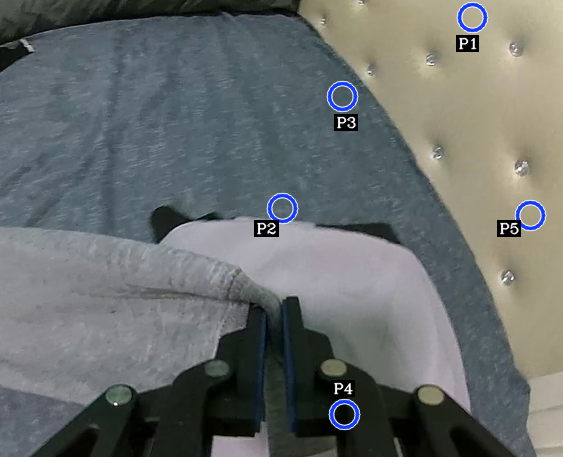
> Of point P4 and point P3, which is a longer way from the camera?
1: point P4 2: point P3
2: point P3
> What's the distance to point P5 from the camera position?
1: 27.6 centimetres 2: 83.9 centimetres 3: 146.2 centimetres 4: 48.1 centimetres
1: 27.6 centimetres
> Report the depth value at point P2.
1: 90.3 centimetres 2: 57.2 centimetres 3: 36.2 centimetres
3: 36.2 centimetres
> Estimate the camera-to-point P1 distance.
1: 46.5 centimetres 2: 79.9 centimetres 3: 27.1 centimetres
3: 27.1 centimetres
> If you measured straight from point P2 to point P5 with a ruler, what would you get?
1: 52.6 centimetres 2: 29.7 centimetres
2: 29.7 centimetres
